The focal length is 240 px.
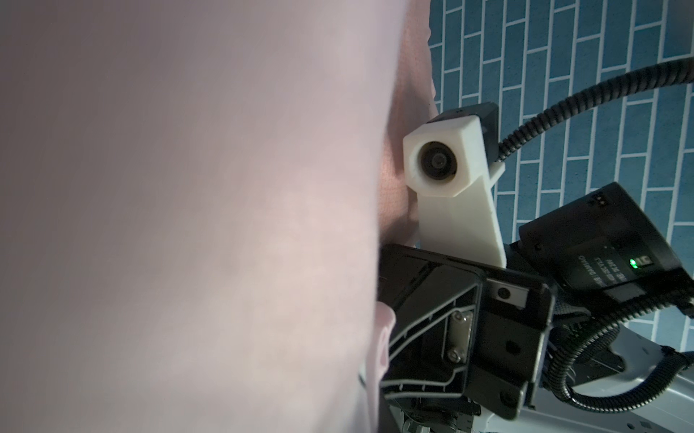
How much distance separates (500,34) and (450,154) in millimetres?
673

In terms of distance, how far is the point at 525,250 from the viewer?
0.549ft

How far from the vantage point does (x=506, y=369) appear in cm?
11.9

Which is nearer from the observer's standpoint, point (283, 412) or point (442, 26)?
point (283, 412)

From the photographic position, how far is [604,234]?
0.455 feet

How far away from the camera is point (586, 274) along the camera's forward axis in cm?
14.7

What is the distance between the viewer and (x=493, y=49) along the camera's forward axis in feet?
1.869

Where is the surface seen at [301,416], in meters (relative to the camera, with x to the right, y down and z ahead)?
(-0.011, 0.050, 0.067)

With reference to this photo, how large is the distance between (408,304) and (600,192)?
14.4 cm

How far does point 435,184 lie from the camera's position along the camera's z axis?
113mm

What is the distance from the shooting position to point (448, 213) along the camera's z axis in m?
0.127

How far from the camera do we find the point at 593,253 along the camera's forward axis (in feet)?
0.468

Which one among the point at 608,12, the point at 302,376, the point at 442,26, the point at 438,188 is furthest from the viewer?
the point at 442,26

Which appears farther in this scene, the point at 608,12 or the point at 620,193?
the point at 608,12

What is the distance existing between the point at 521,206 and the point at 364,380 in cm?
67.1

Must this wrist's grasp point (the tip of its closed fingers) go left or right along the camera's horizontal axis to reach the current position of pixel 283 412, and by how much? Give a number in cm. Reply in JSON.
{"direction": "left", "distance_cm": 2.0}

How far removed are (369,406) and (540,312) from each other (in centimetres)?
9.6

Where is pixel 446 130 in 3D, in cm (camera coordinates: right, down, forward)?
(4.4, -3.7, 10.2)

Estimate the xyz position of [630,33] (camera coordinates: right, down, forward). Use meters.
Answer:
(0.553, -0.345, 0.466)

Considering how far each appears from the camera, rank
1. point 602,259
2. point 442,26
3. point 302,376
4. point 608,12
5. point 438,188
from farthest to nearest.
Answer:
1. point 442,26
2. point 608,12
3. point 602,259
4. point 438,188
5. point 302,376

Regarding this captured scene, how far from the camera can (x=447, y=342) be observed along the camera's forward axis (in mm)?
121

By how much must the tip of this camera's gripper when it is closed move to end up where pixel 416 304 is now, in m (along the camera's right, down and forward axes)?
(0.034, -0.015, 0.018)

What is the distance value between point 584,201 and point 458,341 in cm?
12.1

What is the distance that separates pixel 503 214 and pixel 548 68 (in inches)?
12.21

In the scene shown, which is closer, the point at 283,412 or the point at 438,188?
the point at 283,412

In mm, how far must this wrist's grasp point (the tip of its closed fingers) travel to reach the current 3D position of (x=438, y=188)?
81
